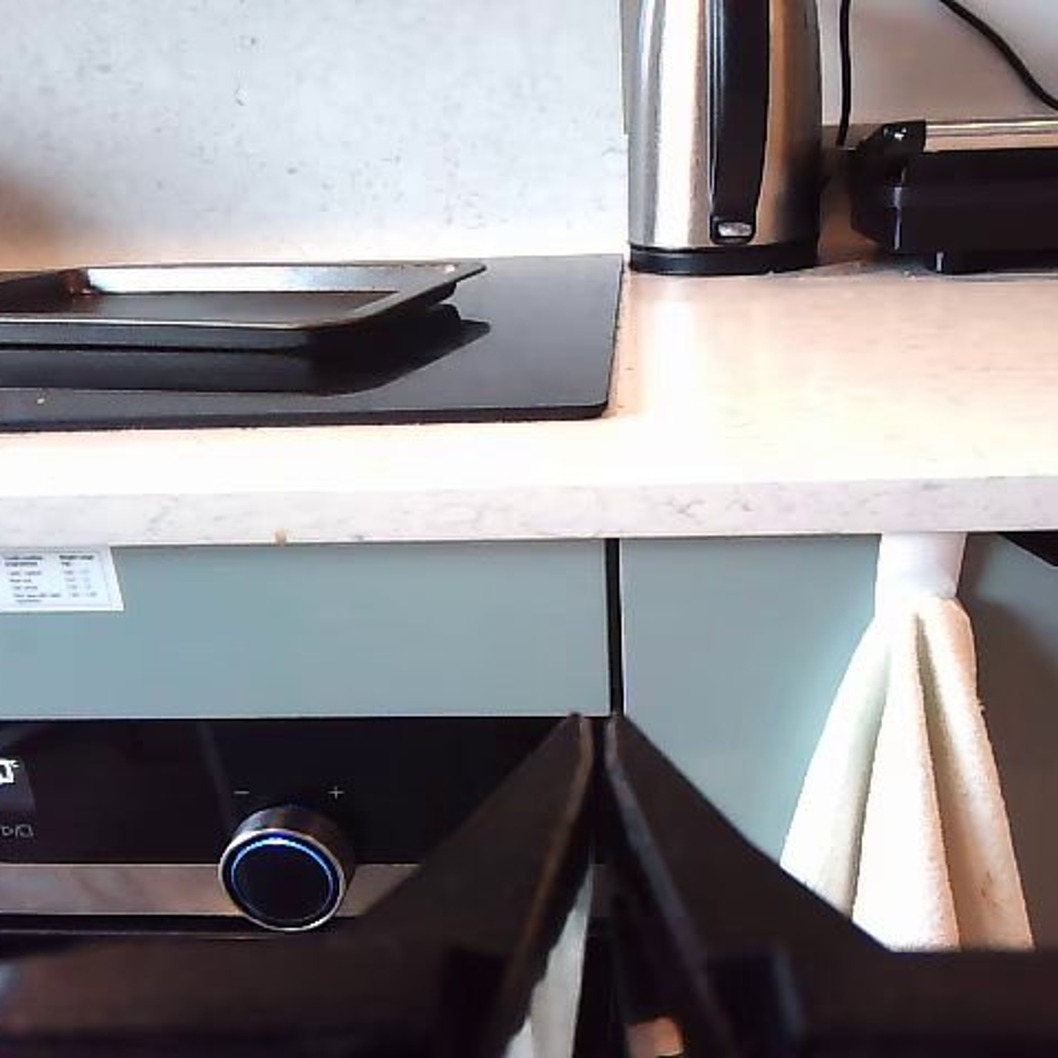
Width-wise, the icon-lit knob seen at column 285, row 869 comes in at 0.049 meters.
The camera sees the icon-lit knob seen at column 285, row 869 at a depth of 0.400 meters.
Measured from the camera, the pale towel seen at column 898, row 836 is 0.324 meters away.
